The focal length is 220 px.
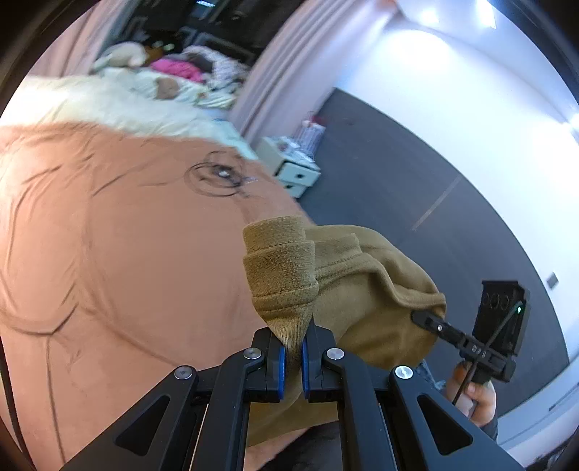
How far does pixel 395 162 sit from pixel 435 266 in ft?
2.557

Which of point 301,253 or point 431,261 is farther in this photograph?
point 431,261

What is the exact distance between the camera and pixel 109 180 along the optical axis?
0.458 metres

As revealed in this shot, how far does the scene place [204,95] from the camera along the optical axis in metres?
1.187

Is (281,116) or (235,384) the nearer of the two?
(235,384)

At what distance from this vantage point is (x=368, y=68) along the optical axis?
4.480ft

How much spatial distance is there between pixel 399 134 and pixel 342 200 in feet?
2.289

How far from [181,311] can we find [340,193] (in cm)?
154.4

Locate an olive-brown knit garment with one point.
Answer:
(347,275)

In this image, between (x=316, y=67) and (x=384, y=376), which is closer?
(x=384, y=376)

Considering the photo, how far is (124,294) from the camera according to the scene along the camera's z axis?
0.325 meters

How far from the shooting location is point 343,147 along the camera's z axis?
5.325ft

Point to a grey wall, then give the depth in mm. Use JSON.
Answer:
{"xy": [416, 188], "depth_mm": 1300}

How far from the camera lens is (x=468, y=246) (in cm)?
108.8

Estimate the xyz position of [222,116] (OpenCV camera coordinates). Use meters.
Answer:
(-0.505, -0.981, 1.359)

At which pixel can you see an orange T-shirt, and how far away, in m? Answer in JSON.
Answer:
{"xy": [127, 254], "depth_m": 0.381}

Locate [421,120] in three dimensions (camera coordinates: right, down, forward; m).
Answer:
(0.949, -0.942, 1.201)

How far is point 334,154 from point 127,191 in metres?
1.576

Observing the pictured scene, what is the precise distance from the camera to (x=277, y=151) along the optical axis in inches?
59.18

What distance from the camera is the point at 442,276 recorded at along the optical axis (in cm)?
122.0
